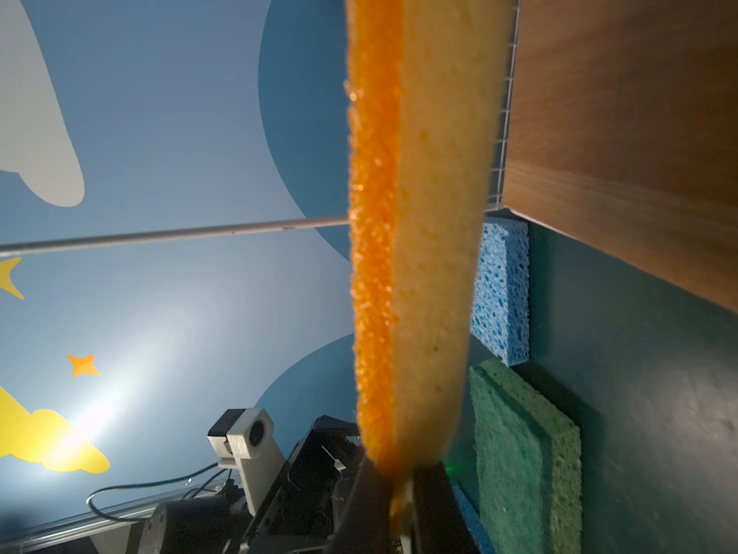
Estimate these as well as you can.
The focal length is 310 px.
**What's the spatial distance between pixel 710,115 and pixel 722,298, in cm? No need to be exact. Use a full sentence.**
The distance separating pixel 710,115 and pixel 722,298 is roughly 4 cm.

**Pixel 722,298 — depth, in cm? No need to be exact. Use a full sentence.**
The estimated depth of pixel 722,298 from the camera is 7 cm.

**Between pixel 609,530 and pixel 597,450, what's closest to the camera? Use a full sentence.**
Out of pixel 609,530 and pixel 597,450, closest to the camera is pixel 609,530.

